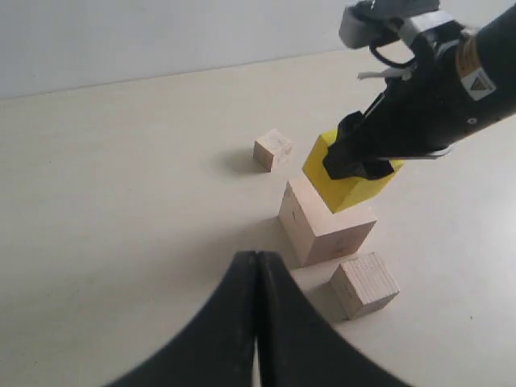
Operator: Depth estimate for the tiny pale wood cube at (364, 286), please. Use inches. Round it.
Robot: Approx. 16 inches
